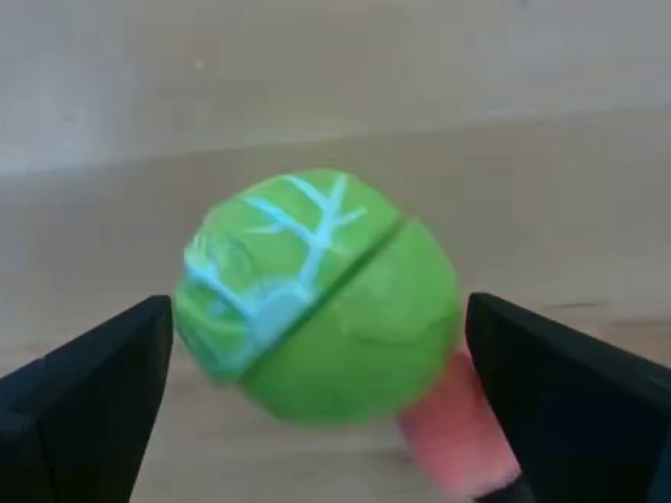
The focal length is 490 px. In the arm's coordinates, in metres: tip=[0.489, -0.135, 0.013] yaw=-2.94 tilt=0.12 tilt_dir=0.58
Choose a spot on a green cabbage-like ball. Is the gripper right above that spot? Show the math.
Green cabbage-like ball: at (318, 292)
Going straight down, the gripper lands at: (325, 314)
Error right in the picture ~ -0.002 m
Error up in the picture ~ 0.015 m
Picture right, in the arm's axes = (cos(yaw), sin(yaw)) = (cos(-2.94), sin(-2.94)) = (-0.980, -0.200)
Picture up, in the arm's axes = (-sin(yaw), cos(yaw)) = (0.200, -0.980)
Move = error right * picture right + error up * picture up = -0.002 * (-0.980, -0.200) + 0.015 * (0.200, -0.980) = (0.005, -0.014) m
Goal = tip + move = (0.489, -0.135) + (0.005, -0.014) = (0.494, -0.149) m
Distance to move = sqrt(0.005**2 + (-0.014)**2) = 0.015 m
Lined up (within 0.02 m)? 0.015 < 0.02, so yes
